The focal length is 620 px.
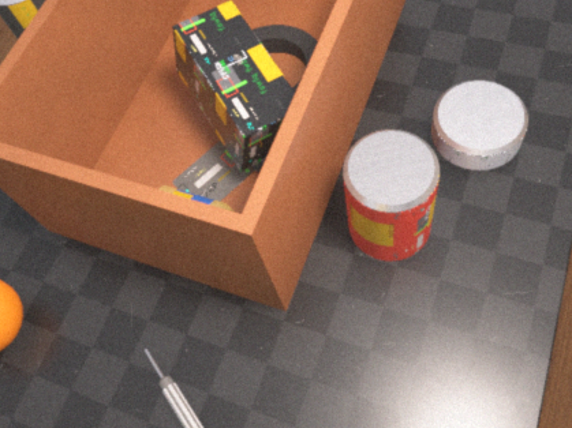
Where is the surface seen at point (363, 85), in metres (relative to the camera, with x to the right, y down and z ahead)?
(0.077, -0.127, 0.608)

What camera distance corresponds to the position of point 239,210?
0.605 metres

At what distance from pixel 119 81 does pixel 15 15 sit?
0.122 m

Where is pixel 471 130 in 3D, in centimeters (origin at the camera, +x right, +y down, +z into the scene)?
(17.1, -7.7, 57.2)

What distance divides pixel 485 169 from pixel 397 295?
14.8cm

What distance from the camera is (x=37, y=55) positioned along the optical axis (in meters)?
0.524

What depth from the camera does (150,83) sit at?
27.15 inches

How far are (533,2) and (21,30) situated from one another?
55.1 centimetres

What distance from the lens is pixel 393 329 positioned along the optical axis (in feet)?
1.769

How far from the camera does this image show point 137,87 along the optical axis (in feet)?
2.244

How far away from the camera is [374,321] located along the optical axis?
21.44 inches

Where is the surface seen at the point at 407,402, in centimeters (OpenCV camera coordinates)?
(9.8, 15.2, 51.3)

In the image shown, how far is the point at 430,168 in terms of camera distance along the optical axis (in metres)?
0.477

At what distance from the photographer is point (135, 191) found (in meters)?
0.433

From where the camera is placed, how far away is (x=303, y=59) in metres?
0.663

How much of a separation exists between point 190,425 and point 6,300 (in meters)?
0.196

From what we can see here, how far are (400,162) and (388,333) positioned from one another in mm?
152
